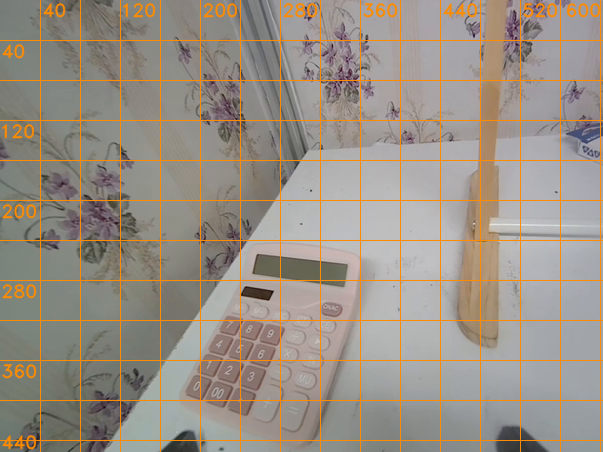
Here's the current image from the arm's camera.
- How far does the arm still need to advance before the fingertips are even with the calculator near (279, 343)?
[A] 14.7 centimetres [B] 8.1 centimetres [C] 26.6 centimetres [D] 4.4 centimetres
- A
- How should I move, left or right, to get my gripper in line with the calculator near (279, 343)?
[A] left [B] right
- A
